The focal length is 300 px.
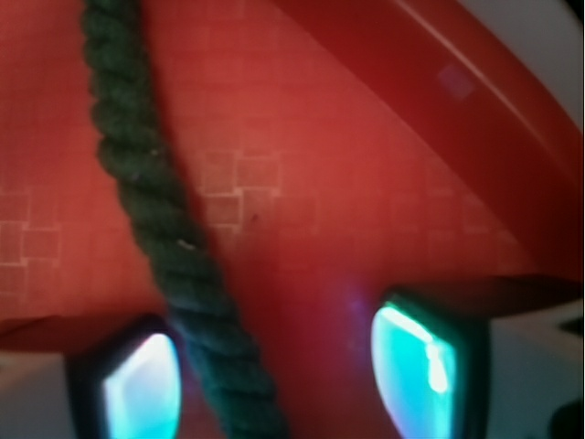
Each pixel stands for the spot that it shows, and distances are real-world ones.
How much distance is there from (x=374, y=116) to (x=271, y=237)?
0.045 meters

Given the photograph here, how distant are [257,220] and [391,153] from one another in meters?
0.043

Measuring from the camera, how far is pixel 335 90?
0.087 m

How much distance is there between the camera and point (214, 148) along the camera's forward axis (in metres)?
0.086

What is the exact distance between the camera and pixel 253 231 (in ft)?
0.277

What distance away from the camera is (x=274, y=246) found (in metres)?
0.084

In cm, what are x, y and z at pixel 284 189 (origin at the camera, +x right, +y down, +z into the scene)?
(0.2, -1.0, 8.5)

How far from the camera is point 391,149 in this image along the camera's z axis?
8.5 centimetres

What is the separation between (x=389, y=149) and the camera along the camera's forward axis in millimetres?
85

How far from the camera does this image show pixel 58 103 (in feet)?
0.287

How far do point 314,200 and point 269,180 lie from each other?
0.014 metres

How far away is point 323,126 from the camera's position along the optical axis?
8.6 cm

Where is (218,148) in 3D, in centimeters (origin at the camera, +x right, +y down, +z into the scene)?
(-1.7, -2.2, 8.6)

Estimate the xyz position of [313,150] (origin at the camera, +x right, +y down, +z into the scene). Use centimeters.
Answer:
(1.0, -2.1, 8.6)

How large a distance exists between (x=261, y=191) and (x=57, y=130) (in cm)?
6.6

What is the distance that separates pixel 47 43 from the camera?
0.287ft

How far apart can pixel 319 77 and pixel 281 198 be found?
38 millimetres

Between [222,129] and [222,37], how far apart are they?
2.9 centimetres
